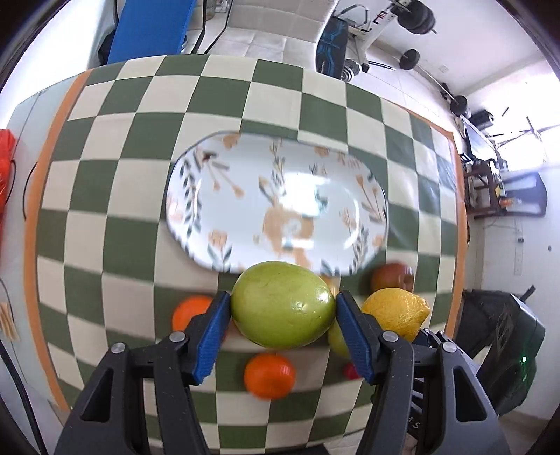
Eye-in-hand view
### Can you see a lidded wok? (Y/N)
N

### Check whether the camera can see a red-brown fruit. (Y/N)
Y

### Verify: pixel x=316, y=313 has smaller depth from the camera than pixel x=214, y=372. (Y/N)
Y

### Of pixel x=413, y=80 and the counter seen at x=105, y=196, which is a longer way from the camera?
pixel x=413, y=80

